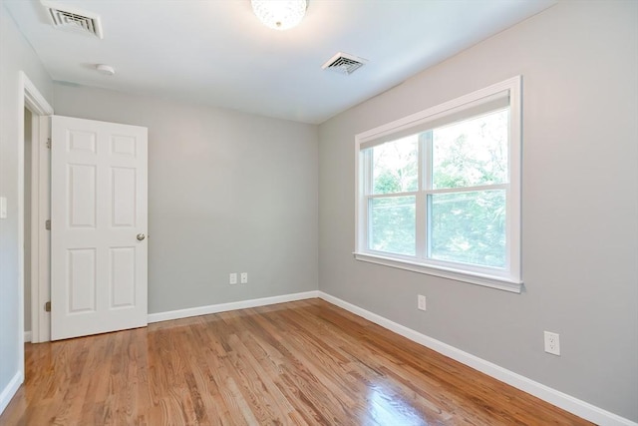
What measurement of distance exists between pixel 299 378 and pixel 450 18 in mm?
2654

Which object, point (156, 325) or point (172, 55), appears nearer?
point (172, 55)

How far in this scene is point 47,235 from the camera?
278cm

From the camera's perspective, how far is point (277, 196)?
13.3 feet

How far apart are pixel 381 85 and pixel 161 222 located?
277 cm

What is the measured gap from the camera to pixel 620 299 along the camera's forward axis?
1595mm

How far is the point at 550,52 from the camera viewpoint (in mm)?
1868

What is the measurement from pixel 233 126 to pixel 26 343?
2936mm

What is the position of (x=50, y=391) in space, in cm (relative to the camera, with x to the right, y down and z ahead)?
(-177, 117, 198)

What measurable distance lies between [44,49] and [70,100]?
0.70 m

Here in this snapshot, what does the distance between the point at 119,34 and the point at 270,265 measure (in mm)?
2807

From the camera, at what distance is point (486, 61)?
2.21 m

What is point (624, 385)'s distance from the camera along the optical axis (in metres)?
1.58

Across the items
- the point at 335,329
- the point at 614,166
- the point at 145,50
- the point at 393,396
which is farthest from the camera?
the point at 335,329

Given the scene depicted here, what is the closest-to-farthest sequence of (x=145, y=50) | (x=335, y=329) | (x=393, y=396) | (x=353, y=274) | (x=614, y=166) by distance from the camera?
1. (x=614, y=166)
2. (x=393, y=396)
3. (x=145, y=50)
4. (x=335, y=329)
5. (x=353, y=274)

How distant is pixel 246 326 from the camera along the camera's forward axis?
3.15 m

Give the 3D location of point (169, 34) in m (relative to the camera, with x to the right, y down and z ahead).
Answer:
(-1.07, -1.28, 2.16)

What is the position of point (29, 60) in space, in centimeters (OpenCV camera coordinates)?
(-217, -114, 226)

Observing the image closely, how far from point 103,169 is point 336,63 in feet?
8.07

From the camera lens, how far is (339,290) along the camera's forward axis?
3.87 meters

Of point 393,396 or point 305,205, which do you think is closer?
point 393,396

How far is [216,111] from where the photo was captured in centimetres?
363

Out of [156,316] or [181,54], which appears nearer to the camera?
[181,54]
